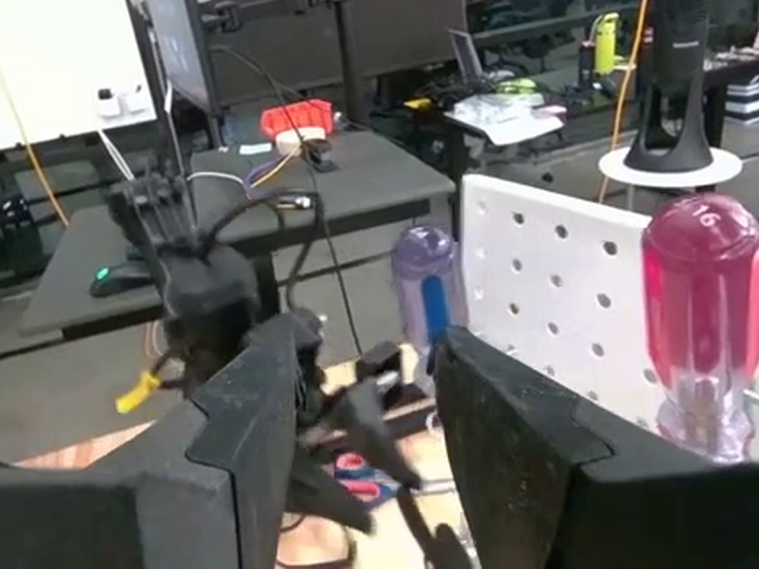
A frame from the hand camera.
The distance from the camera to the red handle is 13 cm.
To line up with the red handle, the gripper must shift right.
